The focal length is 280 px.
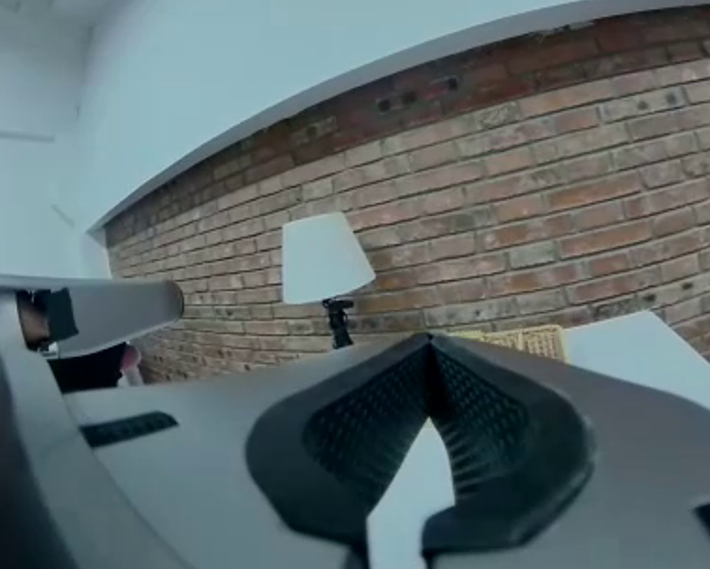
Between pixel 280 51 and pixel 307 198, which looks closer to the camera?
pixel 280 51

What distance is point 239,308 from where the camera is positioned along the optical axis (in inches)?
44.82

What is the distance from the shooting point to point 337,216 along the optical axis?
0.624 metres

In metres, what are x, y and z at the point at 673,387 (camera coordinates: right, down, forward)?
(0.411, 0.186, 0.248)

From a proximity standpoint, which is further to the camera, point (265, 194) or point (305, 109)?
point (265, 194)

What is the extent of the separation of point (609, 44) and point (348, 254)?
0.808m

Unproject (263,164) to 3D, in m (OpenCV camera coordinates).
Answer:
(-0.319, -0.380, 0.904)

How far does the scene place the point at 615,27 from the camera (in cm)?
29.3

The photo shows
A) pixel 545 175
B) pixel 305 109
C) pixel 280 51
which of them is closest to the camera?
pixel 545 175

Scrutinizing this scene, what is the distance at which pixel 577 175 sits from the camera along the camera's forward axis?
18.56 inches

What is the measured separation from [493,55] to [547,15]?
171mm

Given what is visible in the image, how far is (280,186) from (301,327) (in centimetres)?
45.9

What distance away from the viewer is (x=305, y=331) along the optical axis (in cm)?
98.8

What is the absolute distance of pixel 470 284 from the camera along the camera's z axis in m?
0.674

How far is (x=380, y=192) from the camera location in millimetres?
724

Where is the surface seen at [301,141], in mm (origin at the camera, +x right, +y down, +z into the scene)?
(-181, -420, 809)

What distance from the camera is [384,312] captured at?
818 millimetres

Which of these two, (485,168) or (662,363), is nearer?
(662,363)

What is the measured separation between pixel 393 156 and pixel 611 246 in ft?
1.943

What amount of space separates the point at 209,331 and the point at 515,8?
5.085 ft

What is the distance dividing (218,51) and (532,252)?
3.713 feet

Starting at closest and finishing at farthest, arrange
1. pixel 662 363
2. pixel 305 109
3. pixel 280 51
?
1. pixel 662 363
2. pixel 280 51
3. pixel 305 109

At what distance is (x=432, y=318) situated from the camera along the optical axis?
2.462 feet
